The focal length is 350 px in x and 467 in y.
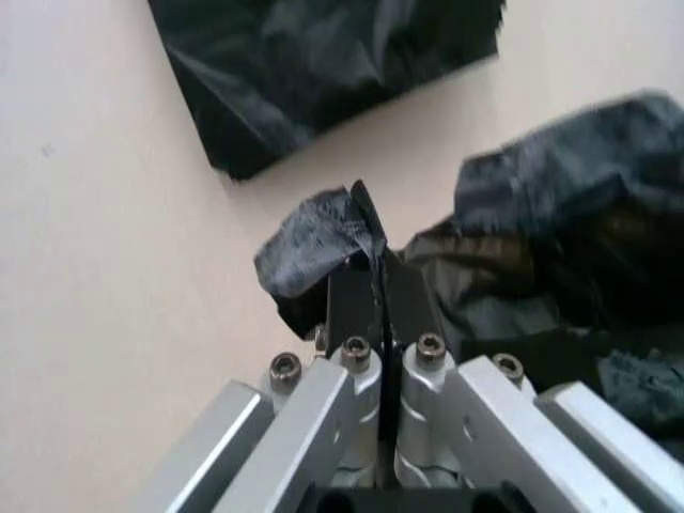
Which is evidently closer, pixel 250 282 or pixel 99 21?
pixel 99 21

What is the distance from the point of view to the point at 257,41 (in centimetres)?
30.7

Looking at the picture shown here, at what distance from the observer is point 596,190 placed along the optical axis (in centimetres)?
19.3

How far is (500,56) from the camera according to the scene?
421mm

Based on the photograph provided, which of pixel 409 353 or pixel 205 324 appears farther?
pixel 205 324

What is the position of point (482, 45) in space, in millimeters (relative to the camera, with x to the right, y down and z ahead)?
(139, -162, 339)

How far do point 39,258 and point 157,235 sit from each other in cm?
9.9

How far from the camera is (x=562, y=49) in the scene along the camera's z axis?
446 mm

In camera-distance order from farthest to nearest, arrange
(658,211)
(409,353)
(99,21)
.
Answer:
1. (99,21)
2. (658,211)
3. (409,353)

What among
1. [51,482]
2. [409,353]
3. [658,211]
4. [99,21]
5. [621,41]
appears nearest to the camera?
[409,353]

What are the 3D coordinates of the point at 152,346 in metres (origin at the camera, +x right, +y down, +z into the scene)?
(-0.197, 0.065, 0.357)

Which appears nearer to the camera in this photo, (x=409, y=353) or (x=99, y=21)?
(x=409, y=353)

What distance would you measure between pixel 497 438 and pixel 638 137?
7.33 inches

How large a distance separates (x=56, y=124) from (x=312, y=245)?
29.1cm

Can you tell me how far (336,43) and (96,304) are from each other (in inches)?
11.61

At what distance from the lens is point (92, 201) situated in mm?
313

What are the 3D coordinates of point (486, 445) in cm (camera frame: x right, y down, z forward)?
(3.1, 2.9, 7.4)

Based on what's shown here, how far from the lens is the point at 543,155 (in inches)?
8.25

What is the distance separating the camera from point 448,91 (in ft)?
1.349

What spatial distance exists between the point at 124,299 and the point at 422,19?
1.155ft

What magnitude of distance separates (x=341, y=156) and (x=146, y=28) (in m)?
0.202

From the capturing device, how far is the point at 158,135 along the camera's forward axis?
0.320m

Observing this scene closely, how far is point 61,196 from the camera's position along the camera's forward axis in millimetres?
304
